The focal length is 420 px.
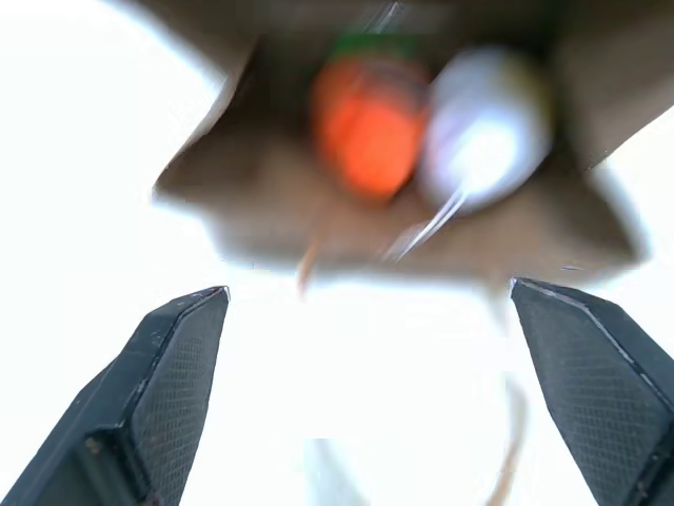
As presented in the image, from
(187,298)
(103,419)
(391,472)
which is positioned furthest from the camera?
(391,472)

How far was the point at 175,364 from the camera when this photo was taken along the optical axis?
7.0 cm

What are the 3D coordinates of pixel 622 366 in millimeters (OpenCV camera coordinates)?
(45, 18, 64)

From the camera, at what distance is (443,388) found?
163 millimetres

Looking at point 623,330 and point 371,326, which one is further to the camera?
point 371,326

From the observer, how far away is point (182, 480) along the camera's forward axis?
0.238 feet

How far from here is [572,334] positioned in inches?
3.07

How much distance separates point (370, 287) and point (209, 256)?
75 millimetres

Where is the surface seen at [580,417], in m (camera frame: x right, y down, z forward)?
(0.046, 0.030, 0.076)

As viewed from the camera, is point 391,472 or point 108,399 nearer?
point 108,399

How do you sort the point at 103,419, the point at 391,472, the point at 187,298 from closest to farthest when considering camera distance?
the point at 103,419
the point at 187,298
the point at 391,472

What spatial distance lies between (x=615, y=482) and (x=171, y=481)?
72 millimetres

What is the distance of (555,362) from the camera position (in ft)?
0.278

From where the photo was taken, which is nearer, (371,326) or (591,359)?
(591,359)

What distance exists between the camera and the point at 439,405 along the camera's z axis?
160mm

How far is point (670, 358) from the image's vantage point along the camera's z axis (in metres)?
0.063

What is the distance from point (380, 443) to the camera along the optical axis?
0.504 ft

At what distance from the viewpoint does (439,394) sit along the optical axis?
0.532 feet

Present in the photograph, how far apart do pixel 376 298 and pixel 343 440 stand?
5.9 cm

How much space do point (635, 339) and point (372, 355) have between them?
0.112 meters

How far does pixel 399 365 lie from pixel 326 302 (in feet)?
0.132

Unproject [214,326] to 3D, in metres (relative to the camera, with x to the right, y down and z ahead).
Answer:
(-0.026, 0.016, 0.093)

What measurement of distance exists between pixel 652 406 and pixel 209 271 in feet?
0.537
